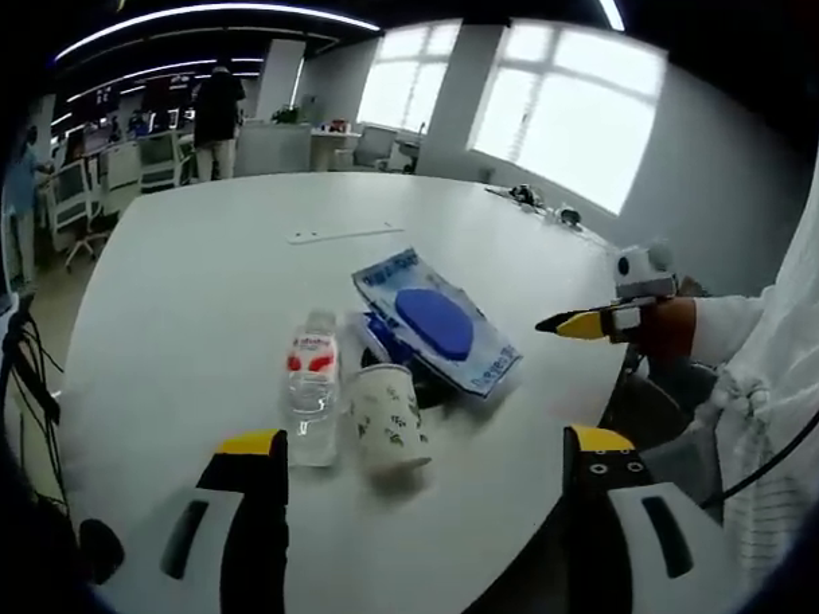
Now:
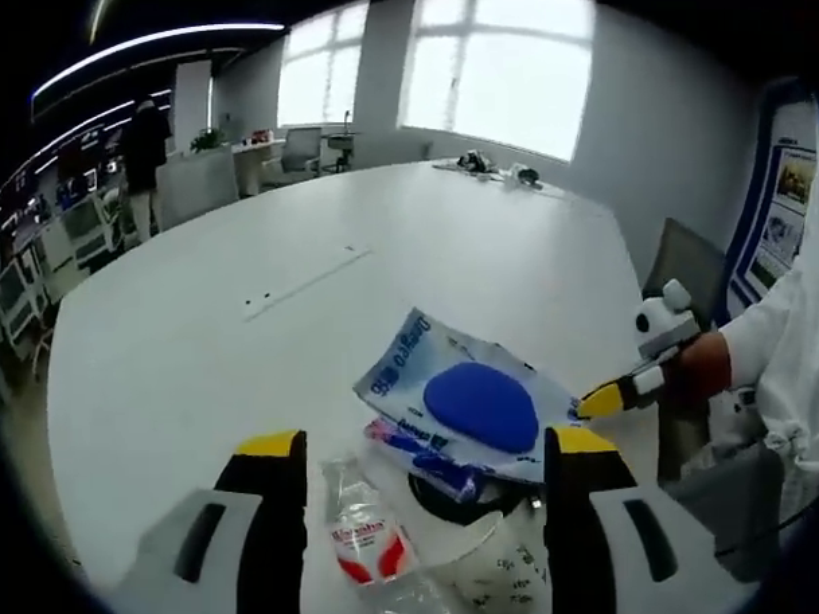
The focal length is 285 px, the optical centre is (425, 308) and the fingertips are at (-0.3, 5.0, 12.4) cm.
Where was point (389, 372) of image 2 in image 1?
[379, 275]
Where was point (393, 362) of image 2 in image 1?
[384, 270]
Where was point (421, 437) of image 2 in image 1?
[382, 315]
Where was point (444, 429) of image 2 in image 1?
[400, 319]
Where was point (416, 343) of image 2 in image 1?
[404, 267]
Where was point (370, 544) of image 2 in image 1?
[312, 350]
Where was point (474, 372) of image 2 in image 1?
[436, 298]
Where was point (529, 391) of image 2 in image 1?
[474, 326]
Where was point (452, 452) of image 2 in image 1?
[399, 332]
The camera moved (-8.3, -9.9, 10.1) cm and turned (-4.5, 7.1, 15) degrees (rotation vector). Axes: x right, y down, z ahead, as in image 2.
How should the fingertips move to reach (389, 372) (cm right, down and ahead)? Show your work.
Match in image 1: (379, 275)
Lens distortion: small
With the camera's turn undone = (379, 275) rotated by (4.5, -7.1, -15) degrees = (331, 269)
Disparity in y = 269 - 372 = -103 px
Pixels from centre = 269 - 308 = -39 px
Depth = (focal length · move down - pixels from centre · move ahead) / disparity = (285 · (-9.9) - (-39) · 10.1) / (-103) = (-2821.5 - (-393.9)) / (-103) = -2427.6 / (-103) = 23.6 cm
Right of the camera = (x - centre x) · depth / focal length = (389 - 425) · 23.6 / 285 = -3.0 cm
Down from the camera = (y - centre y) · depth / focal length = (372 - 308) · 23.6 / 285 = 5.3 cm
Offset = (right, down, depth) - fingertips = (-3.0, 5.3, 23.6) - (-0.3, 5.0, 12.4) = (-2.7, 0.3, 11.2) cm
Would closing now pinch that exact spot? no
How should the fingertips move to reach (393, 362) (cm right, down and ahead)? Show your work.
Match in image 1: (384, 270)
Lens distortion: small
With the camera's turn undone = (384, 270) rotated by (4.5, -7.1, -15) degrees = (335, 263)
Disparity in y = 263 - 362 = -99 px
Pixels from centre = 263 - 308 = -45 px
Depth = (focal length · move down - pixels from centre · move ahead) / disparity = (285 · (-9.9) - (-45) · 10.1) / (-99) = (-2821.5 - (-454.5)) / (-99) = -2367 / (-99) = 23.9 cm
Right of the camera = (x - centre x) · depth / focal length = (393 - 425) · 23.9 / 285 = -2.7 cm
Down from the camera = (y - centre y) · depth / focal length = (362 - 308) · 23.9 / 285 = 4.5 cm
Offset = (right, down, depth) - fingertips = (-2.7, 4.5, 23.9) - (-0.3, 5.0, 12.4) = (-2.4, -0.5, 11.5) cm
Would closing now pinch that exact spot? no
